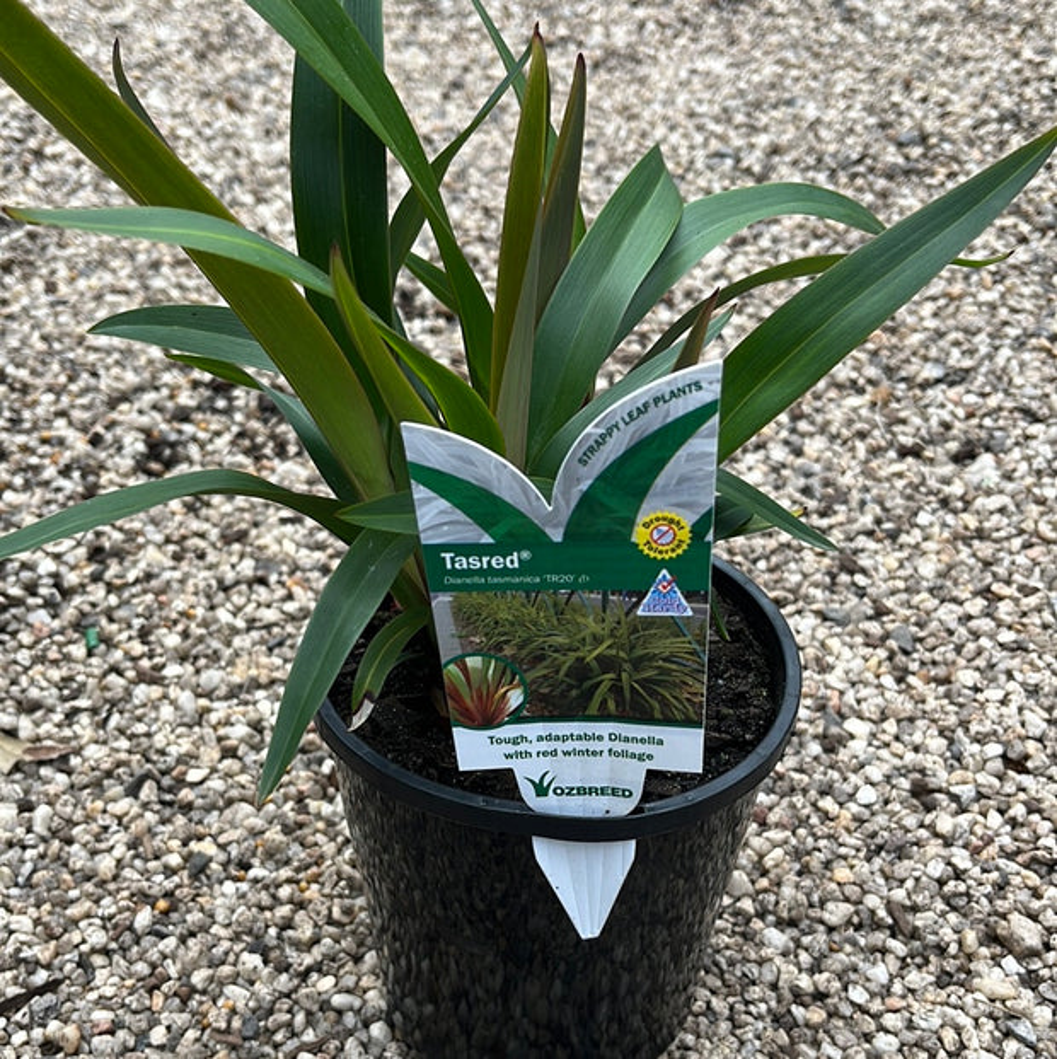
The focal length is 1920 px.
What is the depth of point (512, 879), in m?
0.571
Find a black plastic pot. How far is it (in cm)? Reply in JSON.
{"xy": [514, 918], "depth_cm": 58.4}
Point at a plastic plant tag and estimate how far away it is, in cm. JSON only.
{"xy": [577, 599], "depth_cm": 51.6}
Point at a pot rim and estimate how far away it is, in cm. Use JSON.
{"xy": [599, 826], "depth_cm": 54.3}
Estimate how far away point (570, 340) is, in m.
0.564
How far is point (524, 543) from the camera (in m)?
0.496
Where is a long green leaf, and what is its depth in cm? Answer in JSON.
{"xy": [522, 210], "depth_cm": 53.2}
